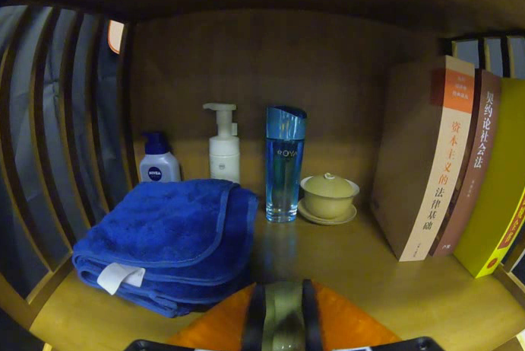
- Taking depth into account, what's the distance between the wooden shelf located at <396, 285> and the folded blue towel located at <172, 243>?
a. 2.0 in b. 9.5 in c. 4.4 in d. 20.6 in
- b
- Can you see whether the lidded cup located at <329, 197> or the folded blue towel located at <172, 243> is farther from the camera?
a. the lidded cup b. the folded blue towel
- a
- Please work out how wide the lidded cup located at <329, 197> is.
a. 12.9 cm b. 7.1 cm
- b
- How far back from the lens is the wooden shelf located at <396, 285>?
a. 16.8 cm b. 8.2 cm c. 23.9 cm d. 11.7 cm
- c
